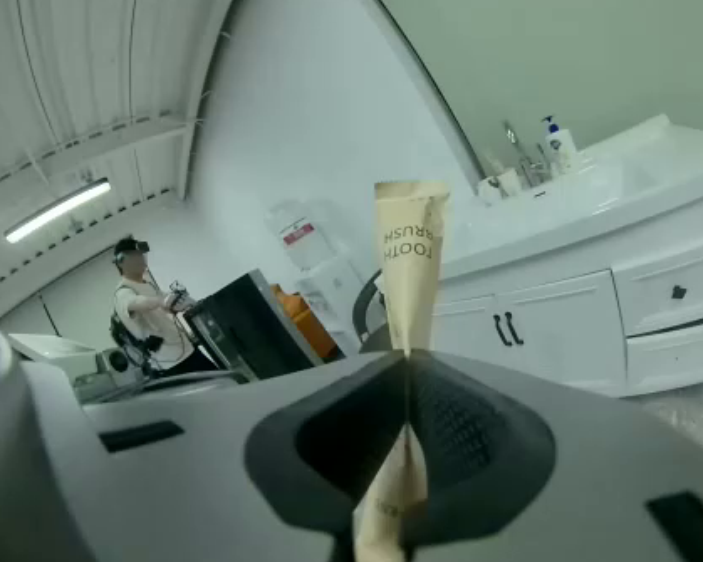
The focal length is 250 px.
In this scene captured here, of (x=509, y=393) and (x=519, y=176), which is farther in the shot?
(x=519, y=176)

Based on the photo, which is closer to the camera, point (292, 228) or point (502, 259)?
point (502, 259)

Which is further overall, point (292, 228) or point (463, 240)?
point (292, 228)

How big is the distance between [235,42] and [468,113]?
1786 mm

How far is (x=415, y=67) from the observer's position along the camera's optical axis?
2.722 ft

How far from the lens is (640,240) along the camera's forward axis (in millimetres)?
281

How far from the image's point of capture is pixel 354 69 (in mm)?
910

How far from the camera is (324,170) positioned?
1.411 metres

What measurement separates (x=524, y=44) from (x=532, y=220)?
0.696 m

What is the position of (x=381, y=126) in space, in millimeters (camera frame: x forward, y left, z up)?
(998, -111, 688)

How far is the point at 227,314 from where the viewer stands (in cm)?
131.1

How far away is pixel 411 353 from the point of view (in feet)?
0.376

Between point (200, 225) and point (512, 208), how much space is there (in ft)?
14.664

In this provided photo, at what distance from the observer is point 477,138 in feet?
2.874

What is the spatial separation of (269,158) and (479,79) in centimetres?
151.7

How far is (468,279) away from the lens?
607 millimetres

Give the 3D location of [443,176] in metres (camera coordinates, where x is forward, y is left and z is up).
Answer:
(0.944, -0.377, 0.431)

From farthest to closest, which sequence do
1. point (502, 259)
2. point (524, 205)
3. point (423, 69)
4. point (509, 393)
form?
point (423, 69) > point (524, 205) > point (502, 259) > point (509, 393)

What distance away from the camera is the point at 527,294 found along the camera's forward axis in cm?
52.1

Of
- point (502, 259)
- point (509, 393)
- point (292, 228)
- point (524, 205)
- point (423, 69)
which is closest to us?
point (509, 393)

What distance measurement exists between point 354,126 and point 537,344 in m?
1.184

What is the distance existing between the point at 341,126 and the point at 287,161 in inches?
23.34

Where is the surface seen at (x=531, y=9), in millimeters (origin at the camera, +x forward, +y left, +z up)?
(421, -594, 962)
